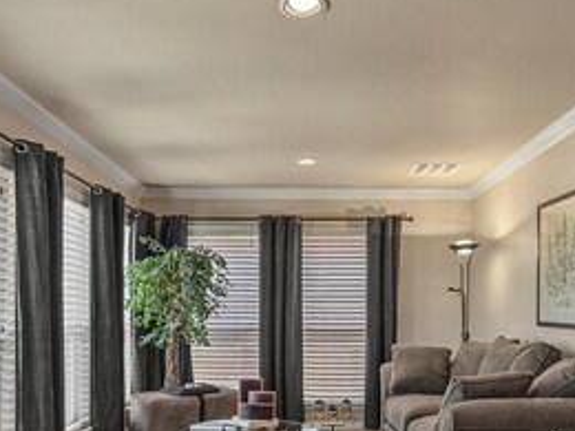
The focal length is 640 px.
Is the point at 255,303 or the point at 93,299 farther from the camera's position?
the point at 255,303

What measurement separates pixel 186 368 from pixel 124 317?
0.92 metres

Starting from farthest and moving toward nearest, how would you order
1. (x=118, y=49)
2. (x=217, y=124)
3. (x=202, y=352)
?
(x=202, y=352) → (x=217, y=124) → (x=118, y=49)

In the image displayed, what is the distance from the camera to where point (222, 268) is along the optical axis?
21.8 ft

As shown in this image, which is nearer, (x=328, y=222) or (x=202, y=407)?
(x=202, y=407)

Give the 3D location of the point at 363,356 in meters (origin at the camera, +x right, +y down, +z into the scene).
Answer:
(0.81, 1.51, 6.66)

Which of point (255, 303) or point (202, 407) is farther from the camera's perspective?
point (255, 303)

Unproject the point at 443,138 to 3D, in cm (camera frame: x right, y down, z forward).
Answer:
(116, -54, 489)

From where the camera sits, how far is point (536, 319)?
4.79 m

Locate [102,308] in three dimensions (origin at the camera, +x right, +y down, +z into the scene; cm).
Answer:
(-150, 78, 524)

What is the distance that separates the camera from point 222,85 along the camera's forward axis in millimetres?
3814

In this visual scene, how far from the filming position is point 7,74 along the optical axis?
3683 mm

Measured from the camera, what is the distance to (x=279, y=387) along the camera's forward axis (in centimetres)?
644

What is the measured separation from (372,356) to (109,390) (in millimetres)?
2670

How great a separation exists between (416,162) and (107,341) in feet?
9.95

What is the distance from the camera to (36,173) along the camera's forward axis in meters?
3.98

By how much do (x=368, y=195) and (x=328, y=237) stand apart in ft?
1.99

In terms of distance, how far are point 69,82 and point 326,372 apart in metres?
4.08

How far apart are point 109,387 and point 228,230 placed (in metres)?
2.25

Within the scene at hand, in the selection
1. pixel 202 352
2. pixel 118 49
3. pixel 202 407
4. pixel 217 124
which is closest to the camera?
pixel 118 49

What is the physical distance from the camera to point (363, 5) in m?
2.82

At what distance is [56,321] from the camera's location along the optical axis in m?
4.11

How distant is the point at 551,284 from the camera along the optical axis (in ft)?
14.9
